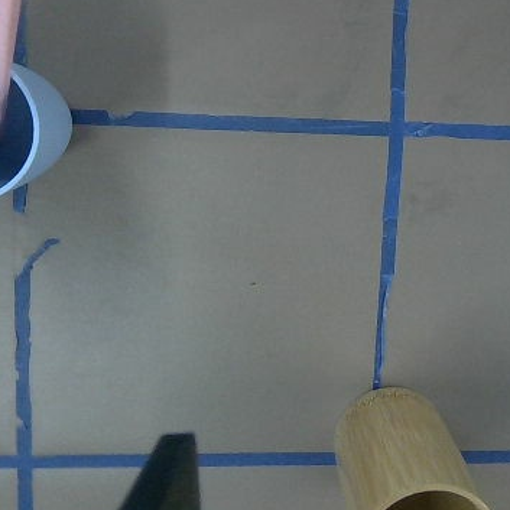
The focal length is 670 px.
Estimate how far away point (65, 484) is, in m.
0.465
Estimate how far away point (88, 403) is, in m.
0.459
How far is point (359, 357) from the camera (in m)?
0.474
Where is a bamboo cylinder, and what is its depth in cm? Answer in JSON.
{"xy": [405, 478], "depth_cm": 36.4}
